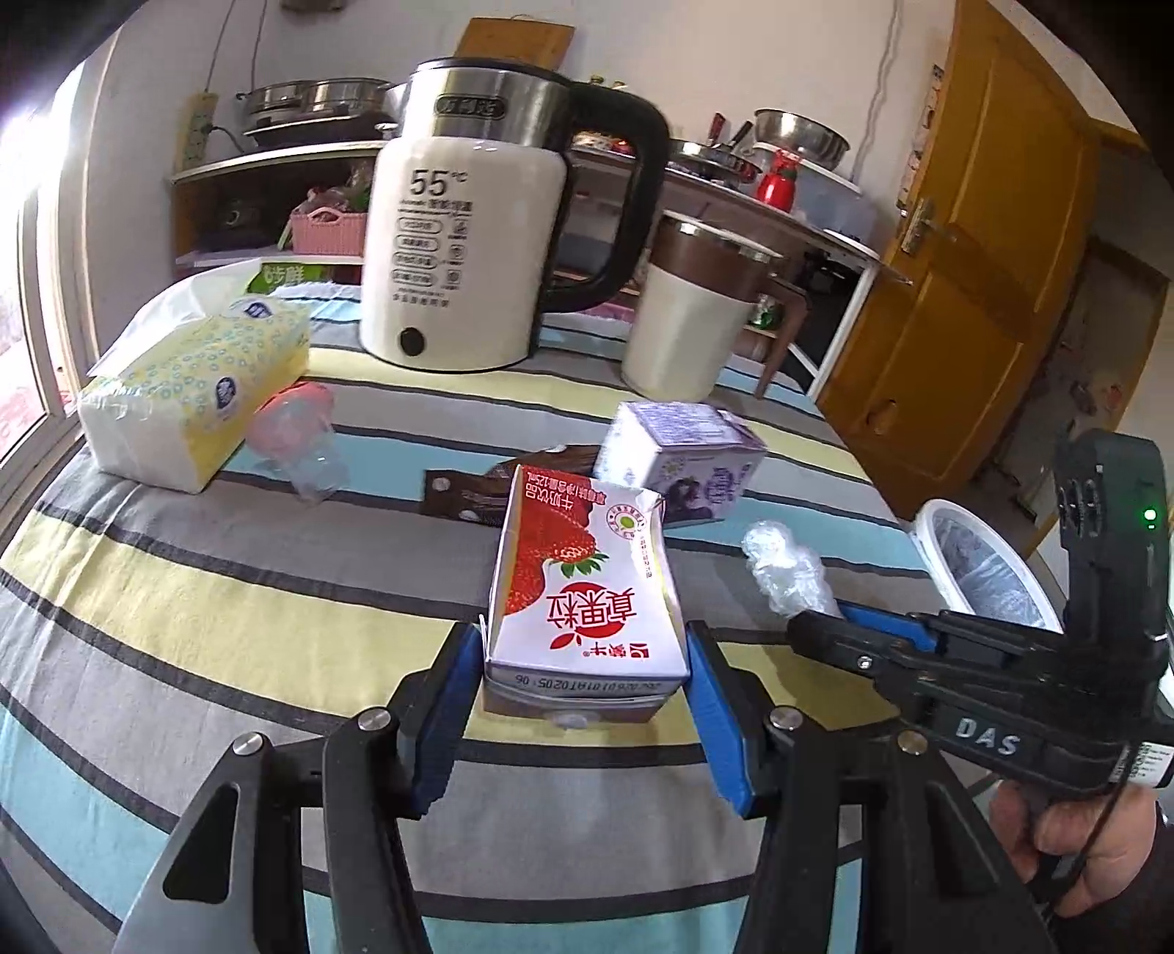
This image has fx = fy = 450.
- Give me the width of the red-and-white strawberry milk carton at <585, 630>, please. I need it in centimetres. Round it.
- 5 cm
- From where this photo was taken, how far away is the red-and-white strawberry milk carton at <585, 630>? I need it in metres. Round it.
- 0.11 m
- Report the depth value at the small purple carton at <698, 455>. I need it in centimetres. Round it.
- 19 cm
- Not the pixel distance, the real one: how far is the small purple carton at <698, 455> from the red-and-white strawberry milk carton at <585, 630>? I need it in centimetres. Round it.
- 11 cm
